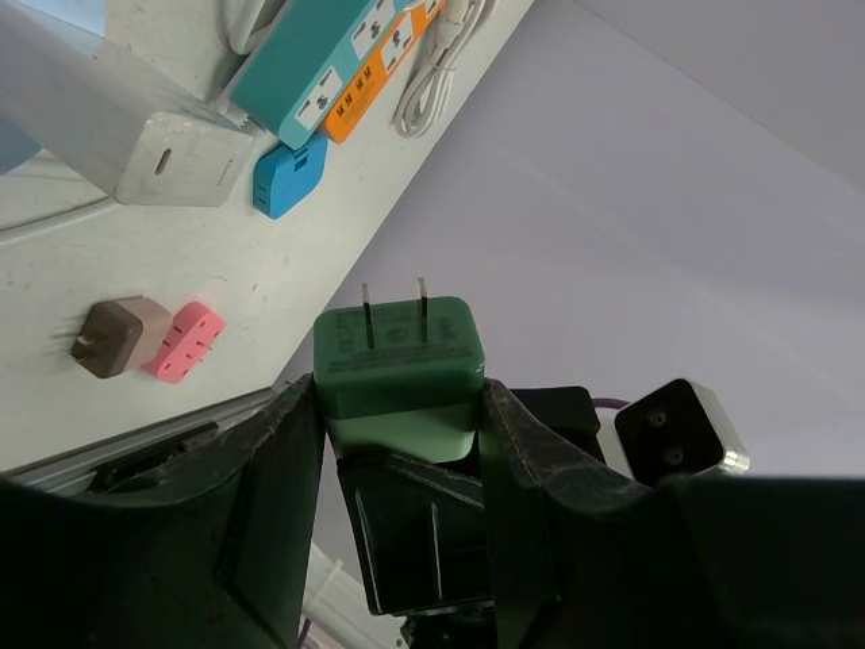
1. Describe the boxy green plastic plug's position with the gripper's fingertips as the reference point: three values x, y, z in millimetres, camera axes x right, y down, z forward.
(0, -9, -24)
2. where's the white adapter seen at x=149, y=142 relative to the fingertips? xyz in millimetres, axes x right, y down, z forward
(-67, -66, -10)
